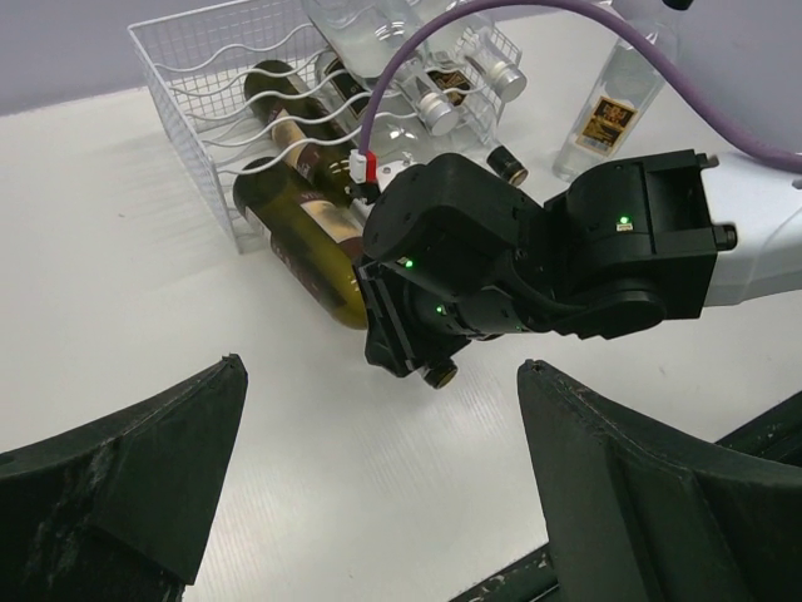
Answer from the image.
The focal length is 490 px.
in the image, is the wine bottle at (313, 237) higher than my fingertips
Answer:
yes
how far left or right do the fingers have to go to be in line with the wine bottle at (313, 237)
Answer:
left by 7.7 centimeters
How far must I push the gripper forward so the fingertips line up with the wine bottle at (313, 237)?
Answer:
25.9 centimeters
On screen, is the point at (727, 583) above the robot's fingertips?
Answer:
no
